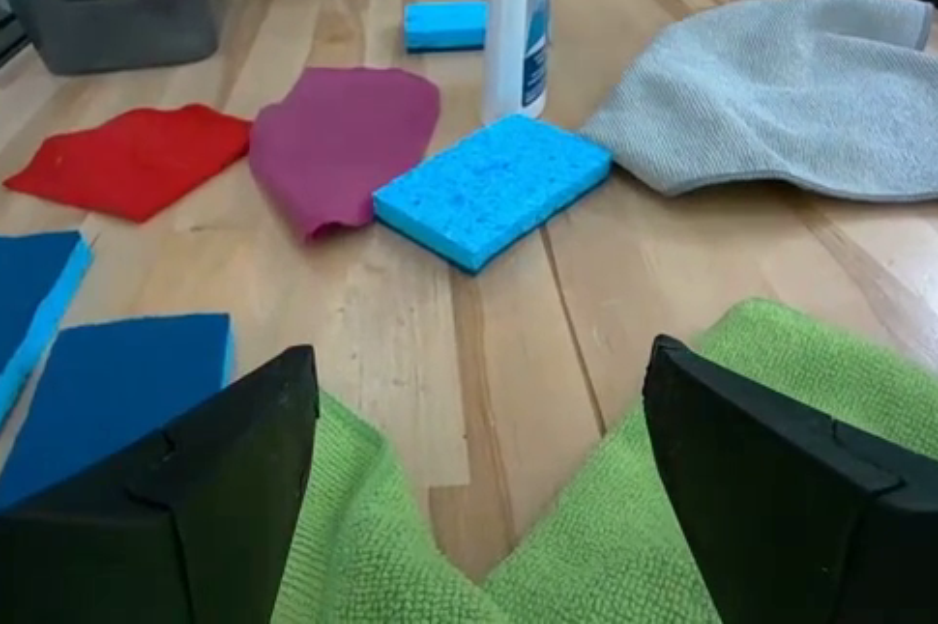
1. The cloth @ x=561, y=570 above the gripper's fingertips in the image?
no
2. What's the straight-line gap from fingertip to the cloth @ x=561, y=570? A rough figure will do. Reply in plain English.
roughly 8 centimeters
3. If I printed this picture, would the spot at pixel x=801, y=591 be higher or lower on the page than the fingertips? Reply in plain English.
The spot at pixel x=801, y=591 is lower in the picture.
